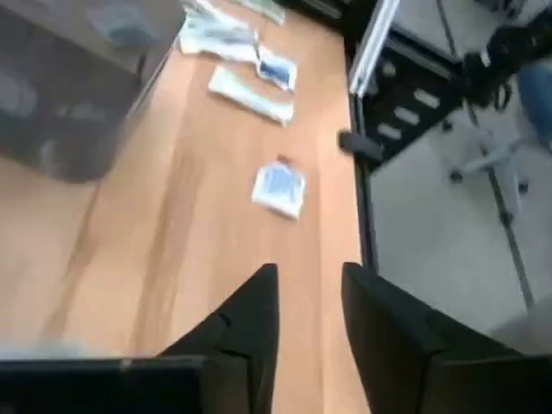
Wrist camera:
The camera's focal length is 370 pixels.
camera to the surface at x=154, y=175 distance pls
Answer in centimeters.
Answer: It's roughly 28.9 cm from the lens.
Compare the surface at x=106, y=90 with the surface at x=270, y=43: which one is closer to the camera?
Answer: Looks like the surface at x=106, y=90.
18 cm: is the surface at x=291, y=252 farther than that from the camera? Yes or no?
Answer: Yes
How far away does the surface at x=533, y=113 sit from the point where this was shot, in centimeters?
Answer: 177.5 cm, roughly.
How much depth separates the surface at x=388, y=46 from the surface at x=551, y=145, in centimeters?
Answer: About 119.7 cm further away.
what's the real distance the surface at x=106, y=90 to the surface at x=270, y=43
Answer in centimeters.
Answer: Close to 28.4 cm.
